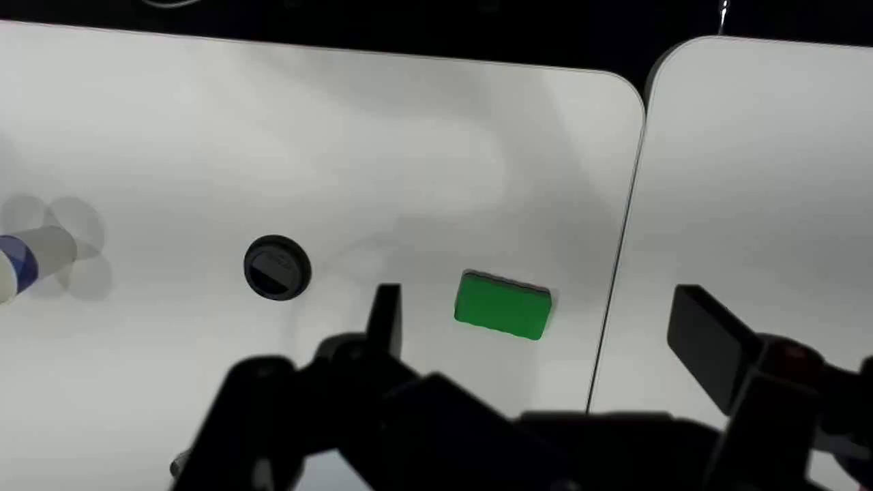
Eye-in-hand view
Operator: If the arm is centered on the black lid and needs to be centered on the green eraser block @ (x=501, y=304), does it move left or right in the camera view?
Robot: right
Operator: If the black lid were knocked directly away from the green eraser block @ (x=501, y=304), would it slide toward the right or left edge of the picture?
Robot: left
